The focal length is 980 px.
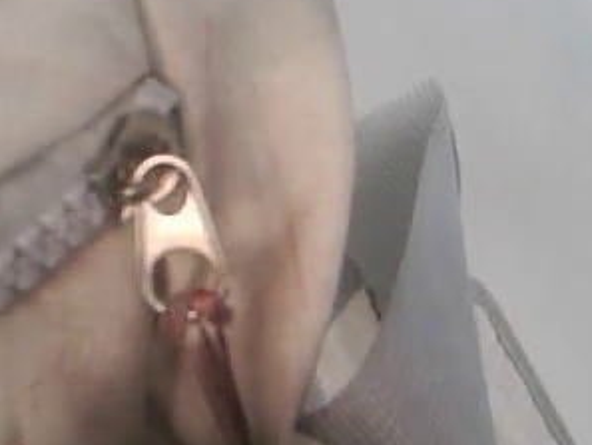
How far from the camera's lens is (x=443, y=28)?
0.359 meters

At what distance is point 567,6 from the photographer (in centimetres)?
42.7

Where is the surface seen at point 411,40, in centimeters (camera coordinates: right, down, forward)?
(4.0, -6.3, 34.3)

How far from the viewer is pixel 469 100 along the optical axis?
0.356m

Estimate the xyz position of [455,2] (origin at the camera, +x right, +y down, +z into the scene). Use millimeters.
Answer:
(59, -81, 369)

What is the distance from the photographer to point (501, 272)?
33.9cm

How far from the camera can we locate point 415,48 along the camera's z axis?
0.344 m

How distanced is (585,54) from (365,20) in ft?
0.452

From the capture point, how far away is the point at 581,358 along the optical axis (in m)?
0.356

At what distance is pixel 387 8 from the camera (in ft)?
1.116

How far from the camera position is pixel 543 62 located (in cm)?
39.8

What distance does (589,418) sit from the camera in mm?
348

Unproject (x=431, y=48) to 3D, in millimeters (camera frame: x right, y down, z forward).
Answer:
(48, -61, 350)
